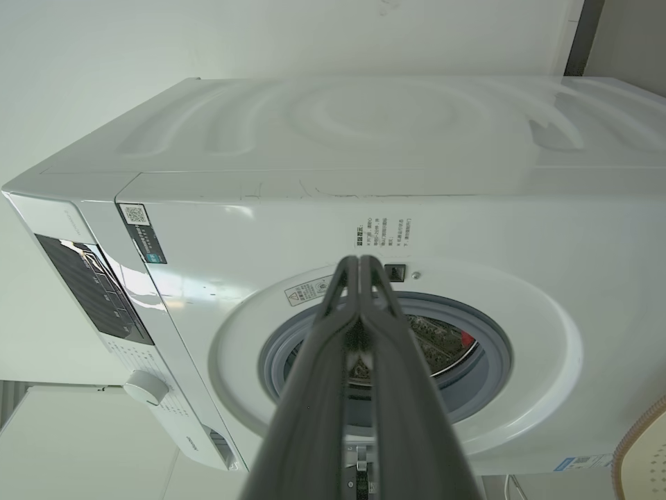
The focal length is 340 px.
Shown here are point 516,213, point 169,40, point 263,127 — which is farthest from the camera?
point 169,40

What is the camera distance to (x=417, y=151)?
358 mm

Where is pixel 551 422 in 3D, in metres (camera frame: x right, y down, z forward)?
(0.336, 0.267, 0.503)

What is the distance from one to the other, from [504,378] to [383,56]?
700 millimetres

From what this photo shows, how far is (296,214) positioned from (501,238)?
18.3 centimetres

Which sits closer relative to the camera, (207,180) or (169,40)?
(207,180)

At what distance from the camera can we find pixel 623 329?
368mm

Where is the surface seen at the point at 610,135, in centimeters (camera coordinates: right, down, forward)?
(33.5, -13.9, 38.5)

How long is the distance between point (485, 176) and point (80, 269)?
416 millimetres

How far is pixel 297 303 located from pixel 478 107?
38.6cm

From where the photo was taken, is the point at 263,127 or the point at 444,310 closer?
the point at 444,310

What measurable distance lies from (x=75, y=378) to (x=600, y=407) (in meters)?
1.987

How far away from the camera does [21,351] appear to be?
4.996 ft

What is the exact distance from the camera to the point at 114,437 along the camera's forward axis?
132.7 cm

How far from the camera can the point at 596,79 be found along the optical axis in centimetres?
66.9

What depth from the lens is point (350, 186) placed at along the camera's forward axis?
0.299m

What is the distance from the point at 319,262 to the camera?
0.327m

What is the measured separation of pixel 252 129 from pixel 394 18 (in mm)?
508

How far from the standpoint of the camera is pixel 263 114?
480mm

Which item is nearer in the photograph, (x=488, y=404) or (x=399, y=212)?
(x=399, y=212)

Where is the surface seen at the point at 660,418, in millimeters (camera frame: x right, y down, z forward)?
(414, 215, 394)

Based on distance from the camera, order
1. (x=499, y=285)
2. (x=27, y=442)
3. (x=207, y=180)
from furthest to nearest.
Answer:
(x=27, y=442) → (x=499, y=285) → (x=207, y=180)

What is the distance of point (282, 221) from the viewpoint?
0.301 m
